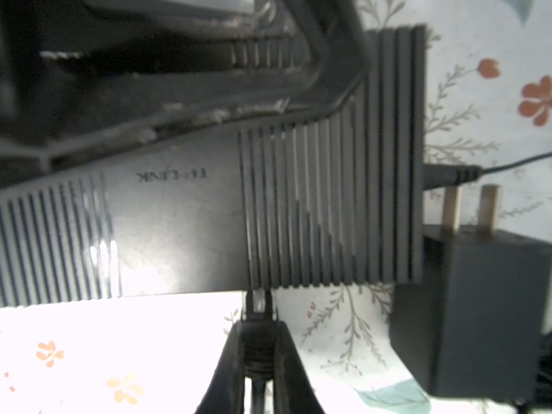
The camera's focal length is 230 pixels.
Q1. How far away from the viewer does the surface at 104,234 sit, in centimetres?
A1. 5.8 centimetres

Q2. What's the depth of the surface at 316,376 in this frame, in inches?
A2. 4.1 inches

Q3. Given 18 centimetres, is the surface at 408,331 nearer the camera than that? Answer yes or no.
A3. yes

